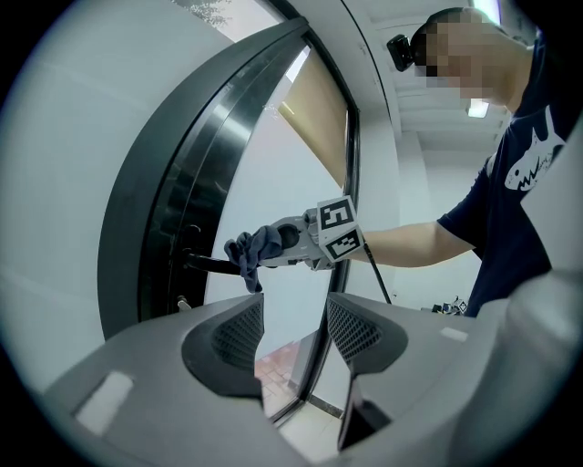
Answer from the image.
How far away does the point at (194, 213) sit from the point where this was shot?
0.217 meters
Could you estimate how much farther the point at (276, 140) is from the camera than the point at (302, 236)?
0.128 meters
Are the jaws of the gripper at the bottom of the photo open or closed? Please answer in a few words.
The jaws are open.
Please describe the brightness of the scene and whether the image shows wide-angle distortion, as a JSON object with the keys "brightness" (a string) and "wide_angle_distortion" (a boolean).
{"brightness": "well lit", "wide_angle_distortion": true}
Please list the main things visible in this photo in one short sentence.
The photo shows a person in a dark T-shirt, a dark cloth, a device with black-and-white square markers, a dark-framed door or window with a black handle, and a pair of gripper jaws.
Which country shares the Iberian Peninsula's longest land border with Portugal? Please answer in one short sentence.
Spain shares that border with Portugal.
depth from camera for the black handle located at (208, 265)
0.199 meters
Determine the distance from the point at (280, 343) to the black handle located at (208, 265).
0.459 meters
